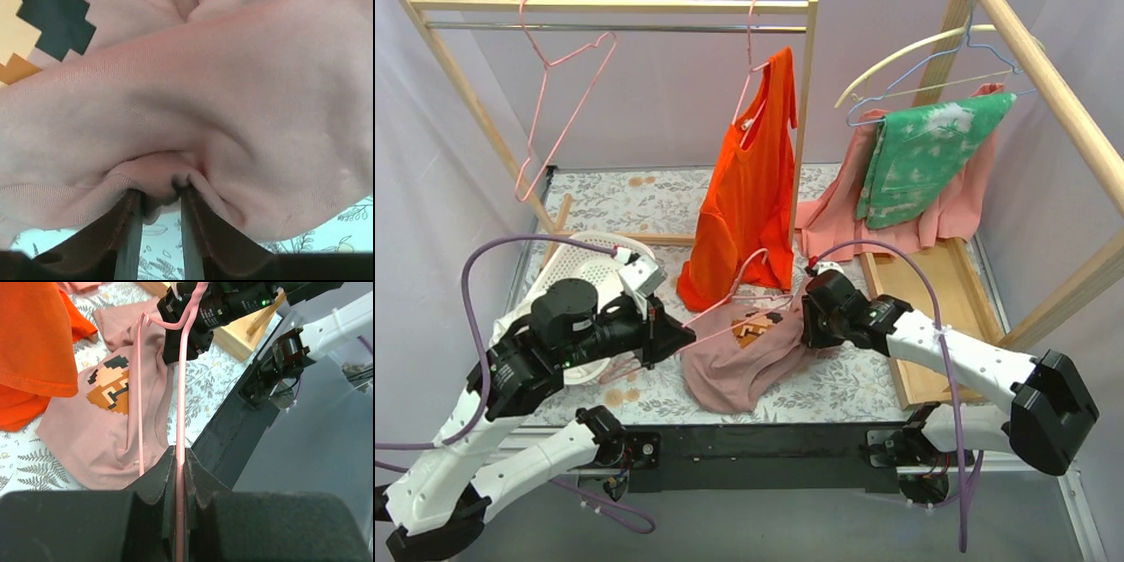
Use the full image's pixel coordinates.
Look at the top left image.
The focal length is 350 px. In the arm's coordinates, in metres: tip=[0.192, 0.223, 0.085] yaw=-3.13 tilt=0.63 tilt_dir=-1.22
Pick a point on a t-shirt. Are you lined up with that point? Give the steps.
T-shirt: pixel (236, 108)
Where the gripper would land if lowered vertically: (160, 193)
Gap right in the image ≈ 0.029 m
Gap up in the image ≈ 0.038 m
Image right, in the arm's axes = (cos(yaw), sin(yaw)) = (cos(-3.13), sin(-3.13)) = (-1.000, -0.012)
Image up, in the arm's axes = (-sin(yaw), cos(yaw)) = (0.012, -1.000)
Move = gap right × image right + gap up × image up = 0.029 × (-1.000, -0.012) + 0.038 × (0.012, -1.000) = (-0.029, -0.038) m
New position = tip + move = (0.192, 0.223) + (-0.029, -0.038) = (0.163, 0.185) m
Length of the move = √((-0.029)² + (-0.038)²) = 0.048 m
Lined up (within 0.02 m)? 0.048 ≥ 0.02, so no
